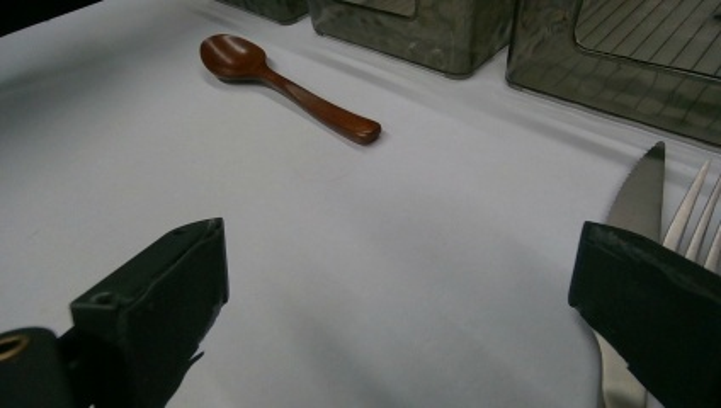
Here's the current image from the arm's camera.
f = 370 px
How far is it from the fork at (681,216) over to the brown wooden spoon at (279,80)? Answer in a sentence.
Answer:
The distance is about 0.224 m.
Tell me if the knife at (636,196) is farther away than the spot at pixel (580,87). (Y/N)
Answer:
N
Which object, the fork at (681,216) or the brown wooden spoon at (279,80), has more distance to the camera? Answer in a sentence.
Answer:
The brown wooden spoon is deeper.
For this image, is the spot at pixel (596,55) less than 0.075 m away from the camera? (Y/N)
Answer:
N
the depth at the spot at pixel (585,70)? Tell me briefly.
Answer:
About 0.182 m from the camera.
